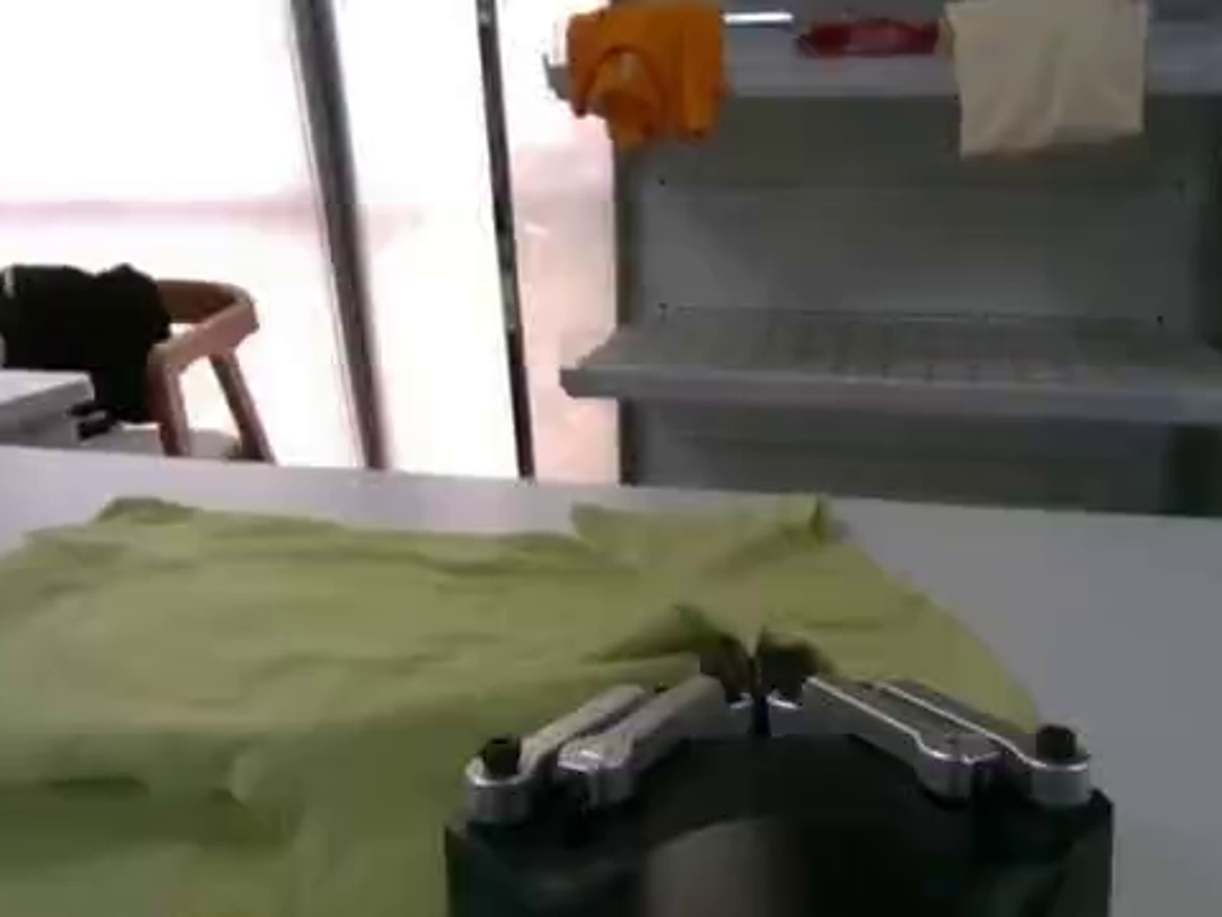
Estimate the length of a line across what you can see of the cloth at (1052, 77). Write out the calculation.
Actual size ≈ 19.6 cm
Opposite edges: (955, 77), (1144, 77)
Size in pixels = 1144 − 955 = 189 px
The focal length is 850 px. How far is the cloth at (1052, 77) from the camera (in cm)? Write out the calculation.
Distance = focal length × actual size / size in pixels = 850 × 19.6 / 189 = 88.1 cm
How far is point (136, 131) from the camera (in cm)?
179.4
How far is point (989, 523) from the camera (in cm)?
49.8
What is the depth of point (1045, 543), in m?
0.471
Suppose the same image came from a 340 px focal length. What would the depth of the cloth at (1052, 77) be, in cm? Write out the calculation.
Distance = focal length × actual size / size in pixels = 340 × 19.6 / 189 = 35.3 cm
